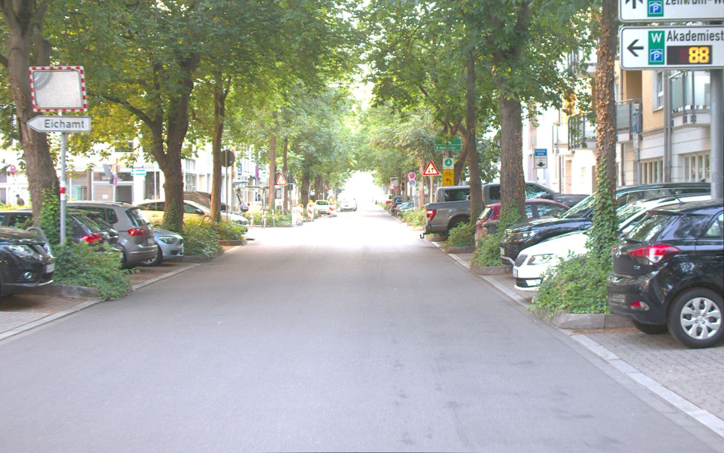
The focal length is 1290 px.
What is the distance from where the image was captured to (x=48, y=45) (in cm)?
2203

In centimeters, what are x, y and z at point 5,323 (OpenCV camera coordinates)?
(-460, 131, 1677)

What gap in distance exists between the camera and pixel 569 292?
15.9 meters

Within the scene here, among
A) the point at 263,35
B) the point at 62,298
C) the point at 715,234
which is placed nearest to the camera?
the point at 715,234

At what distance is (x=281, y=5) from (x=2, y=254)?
13115mm

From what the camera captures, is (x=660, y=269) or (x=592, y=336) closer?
(x=660, y=269)

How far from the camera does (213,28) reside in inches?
1256

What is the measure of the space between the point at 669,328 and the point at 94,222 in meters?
13.5

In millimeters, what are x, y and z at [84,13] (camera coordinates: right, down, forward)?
(-5415, -4069, 25412)

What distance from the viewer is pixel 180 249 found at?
31491 millimetres

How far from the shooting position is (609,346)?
1390 centimetres

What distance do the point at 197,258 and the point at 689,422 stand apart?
2512 centimetres

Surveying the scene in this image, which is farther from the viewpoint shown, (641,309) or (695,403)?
(641,309)

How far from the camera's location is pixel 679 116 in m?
38.3

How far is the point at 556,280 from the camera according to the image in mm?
19013

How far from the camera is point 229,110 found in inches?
1785

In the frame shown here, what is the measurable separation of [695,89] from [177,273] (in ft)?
45.7

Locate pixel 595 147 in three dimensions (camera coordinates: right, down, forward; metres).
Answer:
(8.95, -2.79, 49.01)

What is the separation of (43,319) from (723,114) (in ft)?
67.2

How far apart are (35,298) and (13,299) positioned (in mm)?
432

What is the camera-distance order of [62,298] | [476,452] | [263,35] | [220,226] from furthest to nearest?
[220,226]
[263,35]
[62,298]
[476,452]

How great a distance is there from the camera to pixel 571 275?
56.9 ft
